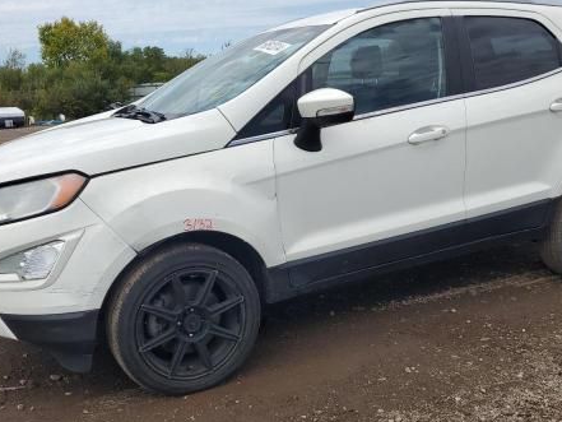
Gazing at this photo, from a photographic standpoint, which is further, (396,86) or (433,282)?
(433,282)

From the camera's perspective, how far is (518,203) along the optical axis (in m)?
4.44

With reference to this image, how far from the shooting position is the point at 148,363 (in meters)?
3.43

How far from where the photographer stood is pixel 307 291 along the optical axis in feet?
12.8

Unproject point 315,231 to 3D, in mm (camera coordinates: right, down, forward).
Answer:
(187, 111, 3810)

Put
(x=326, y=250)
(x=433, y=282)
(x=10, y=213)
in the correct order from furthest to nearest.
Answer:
(x=433, y=282), (x=326, y=250), (x=10, y=213)

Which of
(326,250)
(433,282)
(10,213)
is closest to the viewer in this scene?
(10,213)

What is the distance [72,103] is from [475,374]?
175ft

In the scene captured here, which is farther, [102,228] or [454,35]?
[454,35]

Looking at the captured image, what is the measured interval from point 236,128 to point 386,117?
90 cm

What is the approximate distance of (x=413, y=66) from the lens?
414cm

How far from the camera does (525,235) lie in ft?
15.0

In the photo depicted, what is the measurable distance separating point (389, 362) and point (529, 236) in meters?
1.48

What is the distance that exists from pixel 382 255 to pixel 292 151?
2.79 ft

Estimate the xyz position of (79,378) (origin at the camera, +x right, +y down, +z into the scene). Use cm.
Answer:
(-113, 93, 389)

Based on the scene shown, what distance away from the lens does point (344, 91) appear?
388 centimetres

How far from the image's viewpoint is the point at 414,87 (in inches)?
162

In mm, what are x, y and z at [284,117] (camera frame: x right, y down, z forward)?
(20, -490, 3723)

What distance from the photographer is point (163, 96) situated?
451 centimetres

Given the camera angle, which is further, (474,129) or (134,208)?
(474,129)

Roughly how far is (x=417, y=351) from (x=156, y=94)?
2360 millimetres

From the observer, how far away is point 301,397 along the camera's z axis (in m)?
3.48

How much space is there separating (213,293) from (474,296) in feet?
6.73
